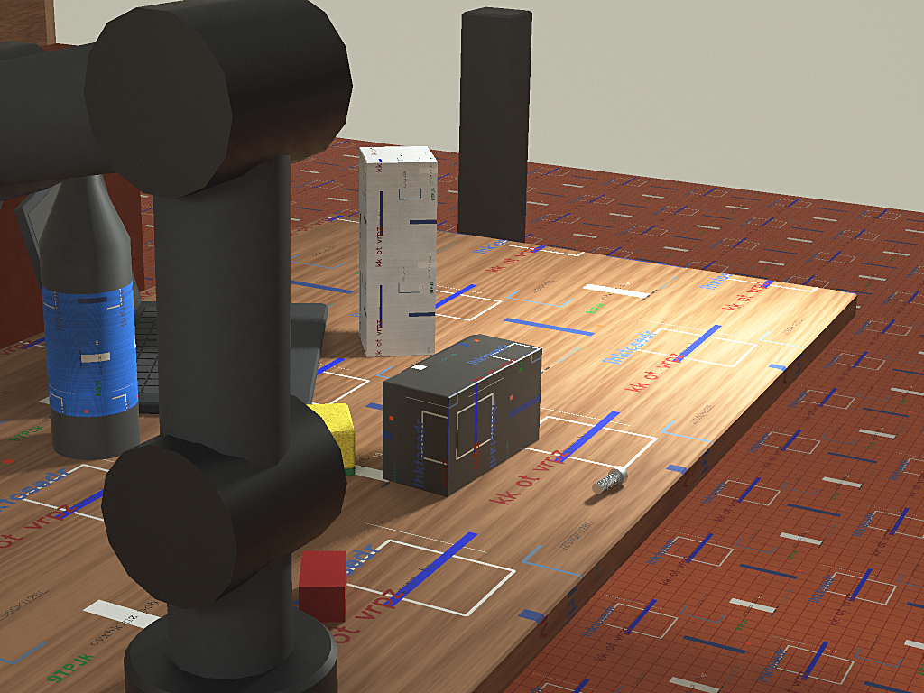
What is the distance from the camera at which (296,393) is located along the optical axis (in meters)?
1.53

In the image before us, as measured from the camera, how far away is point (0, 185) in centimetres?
105.0

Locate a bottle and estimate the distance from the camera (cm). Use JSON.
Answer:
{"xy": [88, 324], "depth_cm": 136.5}

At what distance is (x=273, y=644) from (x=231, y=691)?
0.04 metres

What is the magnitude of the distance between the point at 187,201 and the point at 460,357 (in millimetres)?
535

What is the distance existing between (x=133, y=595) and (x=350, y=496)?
23.0cm

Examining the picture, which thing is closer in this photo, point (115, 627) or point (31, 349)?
point (115, 627)

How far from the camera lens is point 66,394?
54.63 inches

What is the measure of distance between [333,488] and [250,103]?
266 mm

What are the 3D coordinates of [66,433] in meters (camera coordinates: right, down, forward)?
(-0.341, 0.075, 1.401)

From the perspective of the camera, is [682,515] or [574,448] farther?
[682,515]

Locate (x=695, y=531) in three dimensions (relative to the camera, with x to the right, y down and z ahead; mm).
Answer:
(454, 359, 3163)

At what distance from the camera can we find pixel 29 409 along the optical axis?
1.51 metres

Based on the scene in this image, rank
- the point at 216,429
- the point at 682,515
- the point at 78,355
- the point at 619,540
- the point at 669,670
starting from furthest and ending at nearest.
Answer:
the point at 682,515
the point at 669,670
the point at 78,355
the point at 619,540
the point at 216,429

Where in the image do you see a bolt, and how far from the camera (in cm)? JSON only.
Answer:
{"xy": [611, 480], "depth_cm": 135.9}

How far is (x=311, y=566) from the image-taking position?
1162mm

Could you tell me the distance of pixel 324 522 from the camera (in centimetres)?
101.7

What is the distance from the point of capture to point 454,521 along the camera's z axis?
130.2cm

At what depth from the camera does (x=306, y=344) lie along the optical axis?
166.8cm
